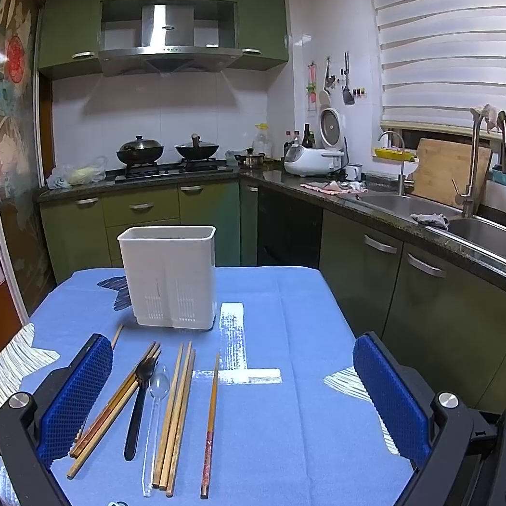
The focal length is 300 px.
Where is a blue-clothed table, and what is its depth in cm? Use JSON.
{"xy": [279, 420], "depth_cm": 30.0}
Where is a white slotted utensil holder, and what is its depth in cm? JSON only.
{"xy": [169, 276], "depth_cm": 43.6}
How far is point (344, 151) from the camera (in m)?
1.570
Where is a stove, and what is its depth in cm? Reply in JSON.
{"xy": [149, 171], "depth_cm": 186.1}
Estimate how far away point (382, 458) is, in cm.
22.9
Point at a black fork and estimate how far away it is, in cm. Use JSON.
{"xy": [137, 406], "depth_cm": 31.7}
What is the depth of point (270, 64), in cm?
193.7
